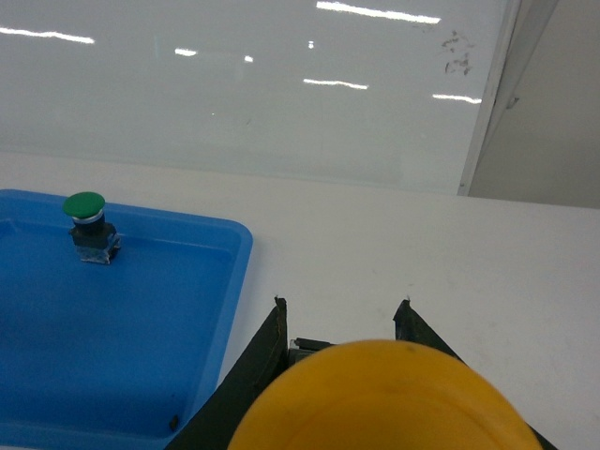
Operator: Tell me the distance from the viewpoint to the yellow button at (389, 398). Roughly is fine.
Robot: 0.06 m.
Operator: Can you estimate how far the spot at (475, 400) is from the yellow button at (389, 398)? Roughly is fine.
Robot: 0.02 m.
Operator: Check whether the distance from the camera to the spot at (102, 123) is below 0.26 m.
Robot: No.
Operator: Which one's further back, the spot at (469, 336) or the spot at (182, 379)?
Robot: The spot at (469, 336).
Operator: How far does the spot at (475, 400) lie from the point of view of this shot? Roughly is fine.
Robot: 0.07 m.
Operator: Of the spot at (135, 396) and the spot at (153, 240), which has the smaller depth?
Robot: The spot at (135, 396).
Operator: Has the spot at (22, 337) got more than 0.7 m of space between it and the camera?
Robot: No.
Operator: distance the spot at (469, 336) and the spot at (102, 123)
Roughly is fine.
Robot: 0.58 m.
